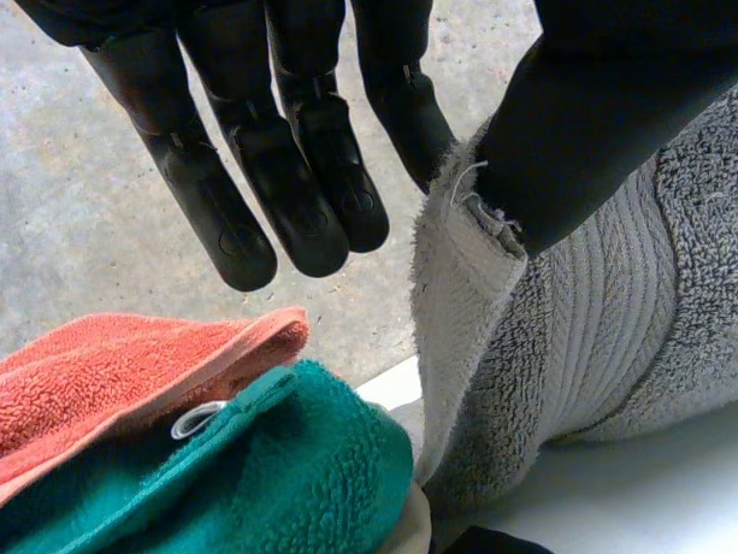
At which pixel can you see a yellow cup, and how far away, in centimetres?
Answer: I don't see any yellow cup in this image.
Need to know the nearer one: the orange towel at <120, 375> or the surface at <171, 296>. Answer in a sentence.
Answer: The orange towel at <120, 375> is closest.
How far is the surface at <375, 175> from where the picture was taken in centimetres? Tell me briefly.
Answer: Roughly 60.9 centimetres from the viewpoint.
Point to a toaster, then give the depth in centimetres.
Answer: I can't tell, because I don't see any toaster.
